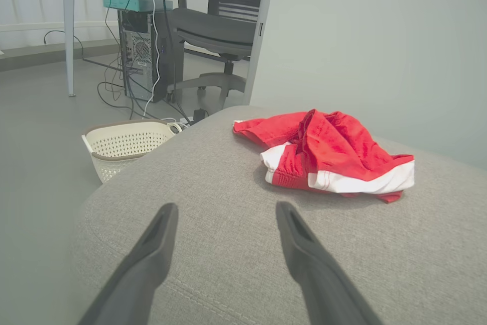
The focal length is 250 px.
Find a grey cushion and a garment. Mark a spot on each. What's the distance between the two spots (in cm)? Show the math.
Grey cushion: pixel (442, 252), depth ≈ 24.2 cm
Garment: pixel (323, 156), depth ≈ 26.0 cm
Gap across the image ≈ 15.2 cm
Depth gap = 26.0 - 24.2 = 1.8 cm
Straight-line distance = √(gap across the image² + depth gap²) = √(15.2² + 1.8²) = 15.3 cm
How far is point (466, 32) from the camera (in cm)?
53.6
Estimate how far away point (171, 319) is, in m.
0.206
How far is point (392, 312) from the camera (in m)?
0.200
